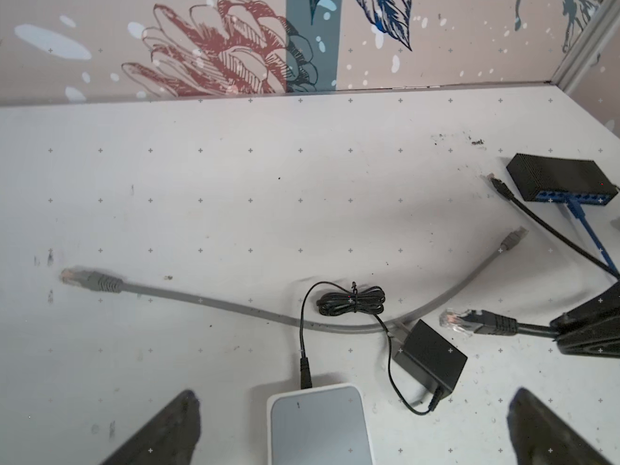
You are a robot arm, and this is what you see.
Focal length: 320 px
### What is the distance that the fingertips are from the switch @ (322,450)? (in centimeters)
approximately 15.1 cm

